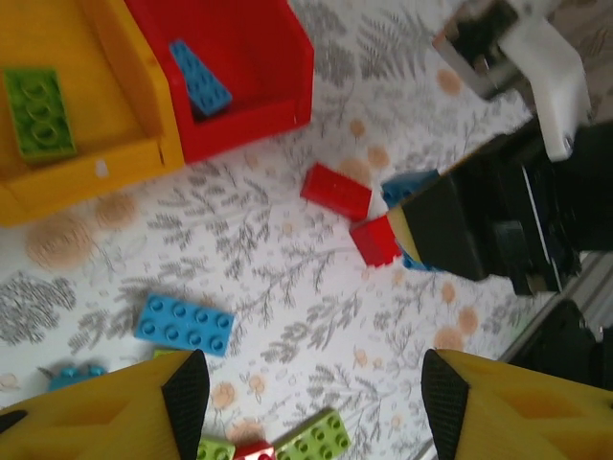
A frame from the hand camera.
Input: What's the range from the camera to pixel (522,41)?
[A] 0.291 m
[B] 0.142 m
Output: [B] 0.142 m
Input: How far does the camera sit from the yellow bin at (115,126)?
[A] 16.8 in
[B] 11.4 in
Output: [B] 11.4 in
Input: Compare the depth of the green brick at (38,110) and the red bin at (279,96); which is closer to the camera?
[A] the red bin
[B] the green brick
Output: [B] the green brick
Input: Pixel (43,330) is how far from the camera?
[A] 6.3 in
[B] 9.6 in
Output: [B] 9.6 in
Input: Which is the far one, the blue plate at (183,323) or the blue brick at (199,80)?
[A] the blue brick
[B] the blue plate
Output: [A] the blue brick
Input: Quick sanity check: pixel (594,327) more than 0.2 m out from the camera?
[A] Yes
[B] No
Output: [A] Yes
